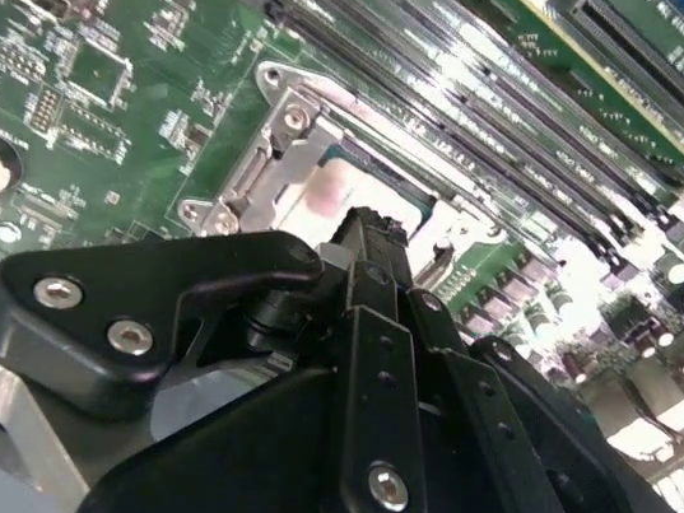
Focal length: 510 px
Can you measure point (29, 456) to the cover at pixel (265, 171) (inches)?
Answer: It comes to 4.5in.
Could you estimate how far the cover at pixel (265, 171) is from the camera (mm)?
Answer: It's roughly 167mm from the lens.
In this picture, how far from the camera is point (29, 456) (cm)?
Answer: About 6.7cm from the camera.
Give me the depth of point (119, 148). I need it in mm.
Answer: Close to 169mm.
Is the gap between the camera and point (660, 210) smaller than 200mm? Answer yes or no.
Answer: yes
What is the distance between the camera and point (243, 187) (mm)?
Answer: About 170mm from the camera.
